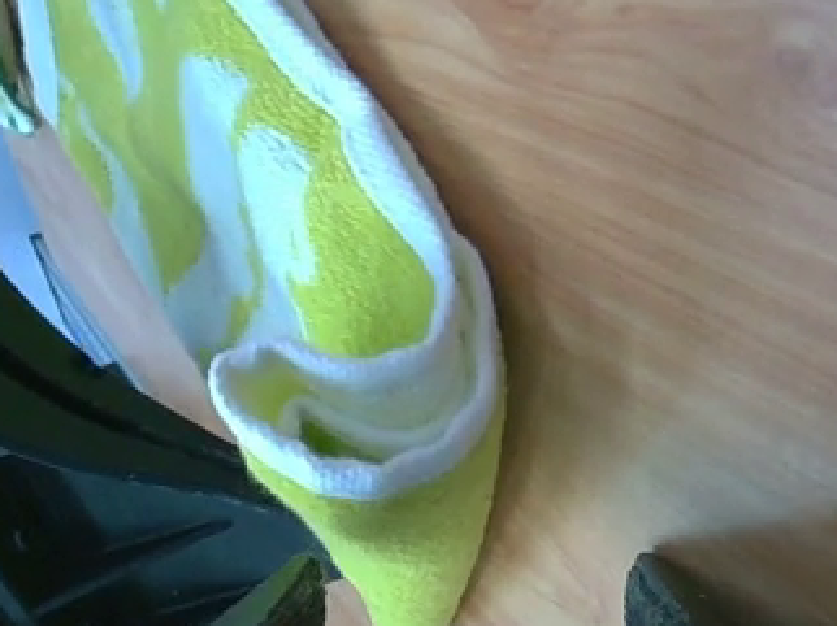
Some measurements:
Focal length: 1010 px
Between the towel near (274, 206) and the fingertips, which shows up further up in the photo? the towel near (274, 206)
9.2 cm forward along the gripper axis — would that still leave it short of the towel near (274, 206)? no
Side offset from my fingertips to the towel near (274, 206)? left 3.5 cm
